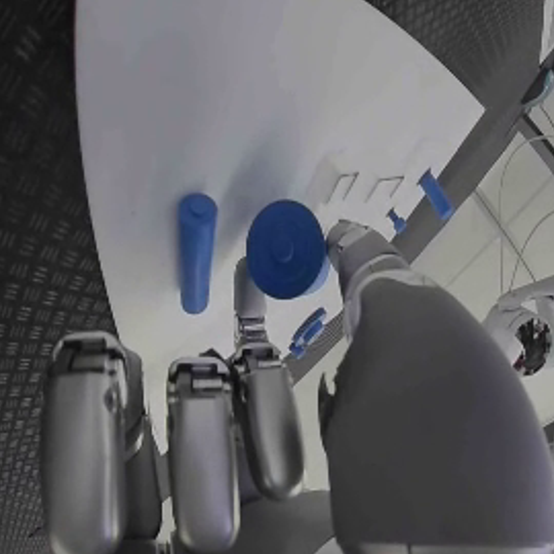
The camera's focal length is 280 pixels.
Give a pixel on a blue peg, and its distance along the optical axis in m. (x=198, y=249), 0.102 m
